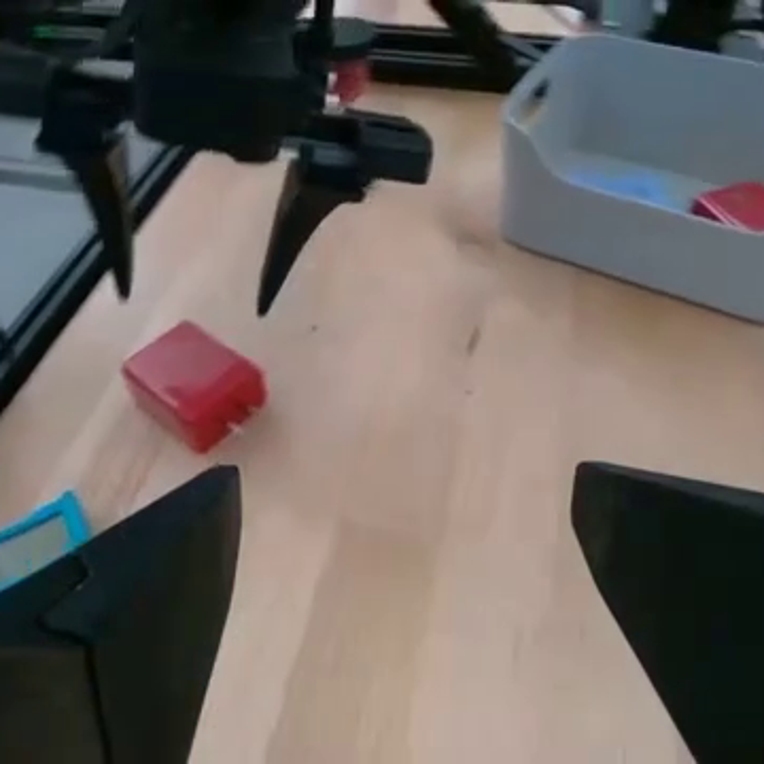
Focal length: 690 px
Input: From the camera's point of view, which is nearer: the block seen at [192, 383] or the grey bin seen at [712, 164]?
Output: the block
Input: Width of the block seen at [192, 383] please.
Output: ~6.1 cm
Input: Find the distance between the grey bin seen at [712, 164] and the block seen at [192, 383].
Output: ~37.2 cm
